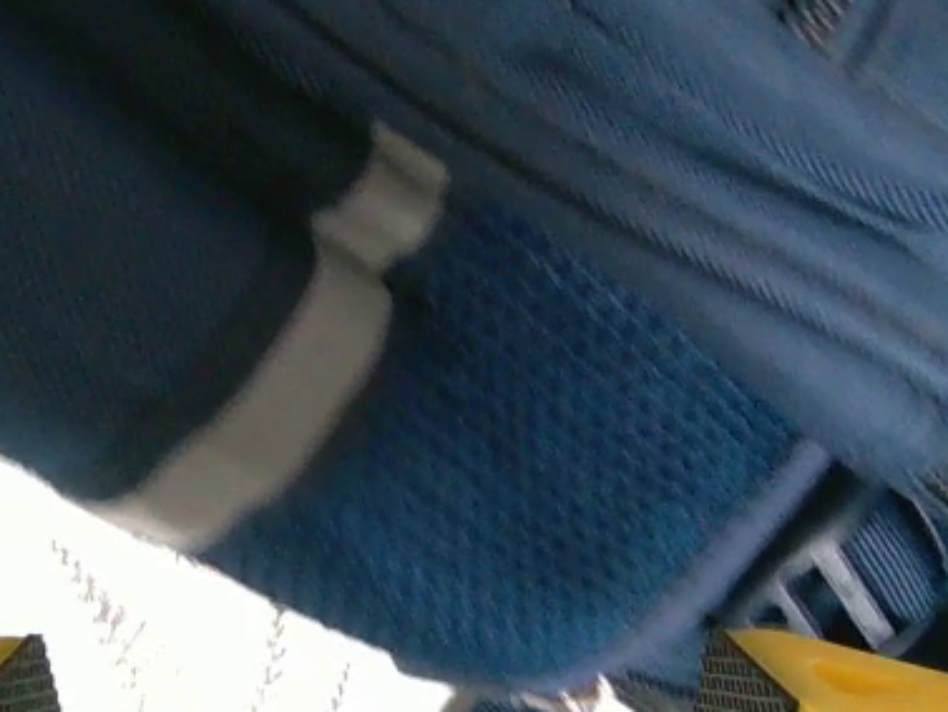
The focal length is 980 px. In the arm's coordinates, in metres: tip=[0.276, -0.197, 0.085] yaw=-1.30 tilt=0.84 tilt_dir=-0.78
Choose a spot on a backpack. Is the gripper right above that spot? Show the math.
Backpack: at (526, 179)
Going straight down, the gripper lands at: (52, 530)
Gap right in the image ≈ 0.012 m
Gap up in the image ≈ 0.047 m
Image right, in the arm's axes = (cos(yaw), sin(yaw)) = (cos(-1.30), sin(-1.30)) = (0.267, -0.964)
Image up, in the arm's axes = (-sin(yaw), cos(yaw)) = (0.964, 0.267)
Move = gap right · image right + gap up · image up = 0.012 · (0.267, -0.964) + 0.047 · (0.964, 0.267) = (0.049, 0.001) m
New position = tip + move = (0.276, -0.197) + (0.049, 0.001) = (0.325, -0.196) m
Length of the move = √(0.049² + 0.001²) = 0.049 m
Lined up (within 0.02 m)? 0.049 ≥ 0.02, so no
